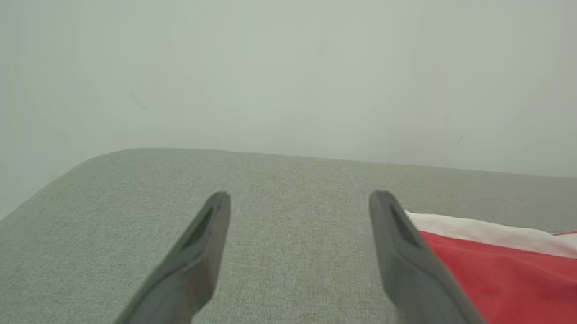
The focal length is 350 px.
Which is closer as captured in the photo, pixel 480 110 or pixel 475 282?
pixel 475 282

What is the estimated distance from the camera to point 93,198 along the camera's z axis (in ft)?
1.238

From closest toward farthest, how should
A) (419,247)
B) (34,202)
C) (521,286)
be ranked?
(419,247), (521,286), (34,202)

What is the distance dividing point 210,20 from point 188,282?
582mm

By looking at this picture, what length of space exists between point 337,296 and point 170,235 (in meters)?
0.160

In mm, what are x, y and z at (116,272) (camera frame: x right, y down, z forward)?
(-137, 88, 273)

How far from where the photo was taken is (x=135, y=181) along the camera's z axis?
1.343 ft

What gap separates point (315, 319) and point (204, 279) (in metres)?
0.175

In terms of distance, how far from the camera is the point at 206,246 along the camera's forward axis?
88mm

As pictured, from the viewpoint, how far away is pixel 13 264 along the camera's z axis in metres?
0.285

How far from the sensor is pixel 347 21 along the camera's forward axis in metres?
0.578

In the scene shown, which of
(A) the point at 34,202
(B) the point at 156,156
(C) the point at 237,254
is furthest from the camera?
(B) the point at 156,156

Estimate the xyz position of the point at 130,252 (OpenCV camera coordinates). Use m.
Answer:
(-0.134, 0.077, 0.293)

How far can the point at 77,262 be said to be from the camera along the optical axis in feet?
0.929

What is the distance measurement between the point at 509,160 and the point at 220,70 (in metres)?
0.554

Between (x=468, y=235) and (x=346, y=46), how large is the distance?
0.399 m

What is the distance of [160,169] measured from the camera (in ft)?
1.439

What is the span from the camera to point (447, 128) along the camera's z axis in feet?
2.073

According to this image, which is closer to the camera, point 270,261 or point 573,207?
point 270,261

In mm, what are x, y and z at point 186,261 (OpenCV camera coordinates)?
(-24, 24, 81)

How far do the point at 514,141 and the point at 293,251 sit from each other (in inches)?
21.48

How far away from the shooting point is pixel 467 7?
0.560 m
